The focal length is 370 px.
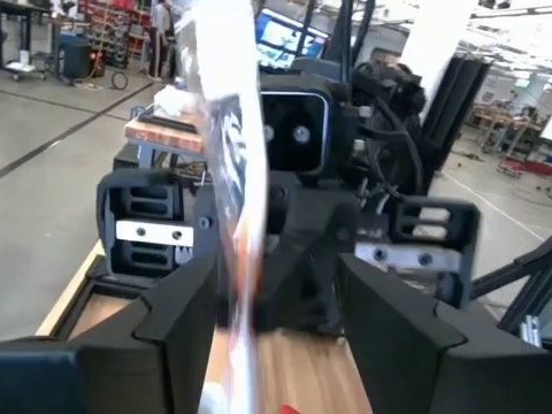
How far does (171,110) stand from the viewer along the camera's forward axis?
186.9cm

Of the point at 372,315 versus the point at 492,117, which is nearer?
the point at 372,315

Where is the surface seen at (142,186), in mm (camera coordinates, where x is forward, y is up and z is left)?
(199, 11, 74)

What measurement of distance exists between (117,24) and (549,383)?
637.0 centimetres

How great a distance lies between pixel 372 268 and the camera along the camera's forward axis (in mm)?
95

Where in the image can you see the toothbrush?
[232, 173]

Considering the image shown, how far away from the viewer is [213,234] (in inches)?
7.16

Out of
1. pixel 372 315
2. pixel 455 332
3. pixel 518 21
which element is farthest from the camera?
pixel 518 21

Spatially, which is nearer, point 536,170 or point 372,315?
point 372,315

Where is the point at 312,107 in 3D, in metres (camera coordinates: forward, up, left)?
(0.196, 0.052, -0.018)

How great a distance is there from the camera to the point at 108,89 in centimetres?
553.8

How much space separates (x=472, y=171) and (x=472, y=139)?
49.1 cm

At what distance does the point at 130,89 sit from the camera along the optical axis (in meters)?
5.693

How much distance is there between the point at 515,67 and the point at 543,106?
0.600m

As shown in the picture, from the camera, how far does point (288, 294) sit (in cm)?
13.5

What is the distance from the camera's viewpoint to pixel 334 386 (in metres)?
0.554

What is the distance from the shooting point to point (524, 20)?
4.841 meters

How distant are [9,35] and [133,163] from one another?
4.274 meters
